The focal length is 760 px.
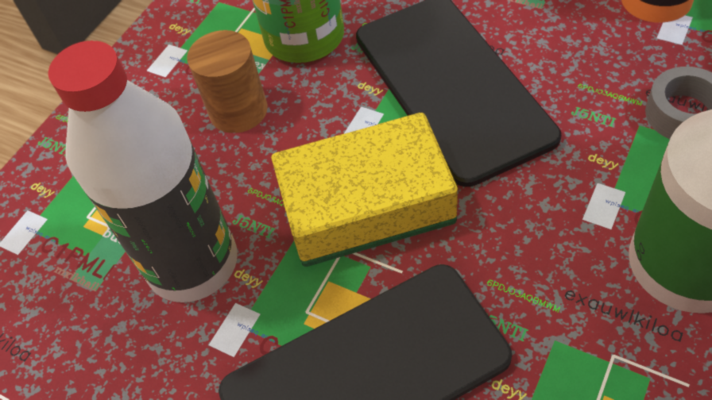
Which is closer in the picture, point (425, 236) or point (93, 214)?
point (425, 236)

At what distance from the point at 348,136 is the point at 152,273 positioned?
0.140m

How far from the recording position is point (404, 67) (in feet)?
1.737

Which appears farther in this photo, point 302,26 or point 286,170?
point 302,26

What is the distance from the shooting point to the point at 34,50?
154.9 centimetres

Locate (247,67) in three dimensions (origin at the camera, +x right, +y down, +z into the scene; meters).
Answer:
(-0.069, -0.084, 0.485)

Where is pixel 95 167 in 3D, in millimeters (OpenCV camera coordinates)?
(-119, -15, 350)

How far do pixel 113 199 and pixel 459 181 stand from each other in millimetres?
211

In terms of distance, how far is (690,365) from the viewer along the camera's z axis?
40.1 cm

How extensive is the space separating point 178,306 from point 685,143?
28.9cm

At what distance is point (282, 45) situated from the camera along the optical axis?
0.535 metres

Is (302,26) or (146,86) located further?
(146,86)

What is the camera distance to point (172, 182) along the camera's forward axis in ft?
1.213

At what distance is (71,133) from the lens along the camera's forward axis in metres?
0.349

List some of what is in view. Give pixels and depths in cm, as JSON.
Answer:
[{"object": "phone", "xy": [385, 349], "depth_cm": 41.4}, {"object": "sponge", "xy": [365, 189], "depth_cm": 44.0}, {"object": "bottle", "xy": [142, 175], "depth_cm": 35.5}]

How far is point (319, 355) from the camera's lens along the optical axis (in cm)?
41.6

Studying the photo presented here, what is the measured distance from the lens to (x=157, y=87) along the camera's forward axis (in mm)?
554

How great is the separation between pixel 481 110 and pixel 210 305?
21.3 centimetres
